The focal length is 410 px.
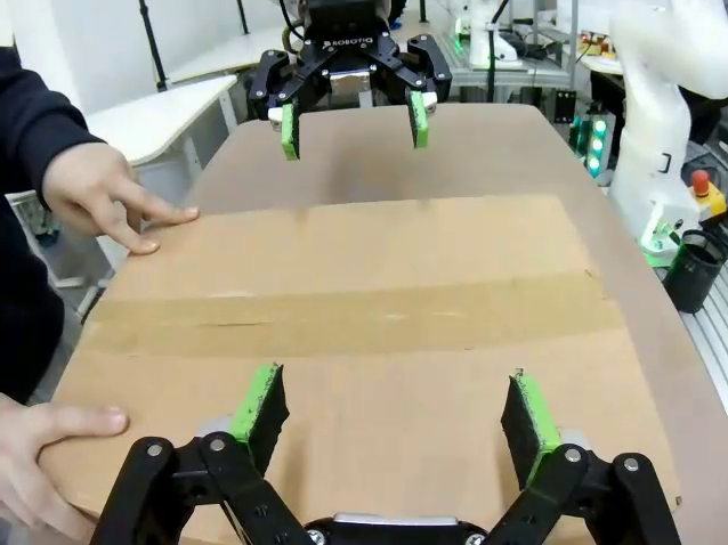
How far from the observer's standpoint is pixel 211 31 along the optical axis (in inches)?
83.47

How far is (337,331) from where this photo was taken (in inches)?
8.78

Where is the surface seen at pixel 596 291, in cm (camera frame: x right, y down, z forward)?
(13.7, 1.1, 21.8)

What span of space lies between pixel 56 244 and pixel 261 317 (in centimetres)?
283.2

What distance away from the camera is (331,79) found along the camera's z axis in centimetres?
28.7

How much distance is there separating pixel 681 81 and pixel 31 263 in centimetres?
90.0

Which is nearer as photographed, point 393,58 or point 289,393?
point 289,393

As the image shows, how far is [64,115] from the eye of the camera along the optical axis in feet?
1.006

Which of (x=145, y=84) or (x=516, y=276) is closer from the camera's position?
(x=516, y=276)

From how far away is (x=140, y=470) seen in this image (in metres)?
0.091

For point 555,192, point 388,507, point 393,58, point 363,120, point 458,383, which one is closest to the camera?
point 388,507

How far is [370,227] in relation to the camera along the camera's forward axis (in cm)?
29.0

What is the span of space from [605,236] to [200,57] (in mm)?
2167

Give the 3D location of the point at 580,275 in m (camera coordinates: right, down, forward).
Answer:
(0.132, 0.001, 0.230)

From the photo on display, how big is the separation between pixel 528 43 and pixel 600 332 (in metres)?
1.881

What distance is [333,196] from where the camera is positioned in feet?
1.740

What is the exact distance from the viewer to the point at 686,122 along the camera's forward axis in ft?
1.500
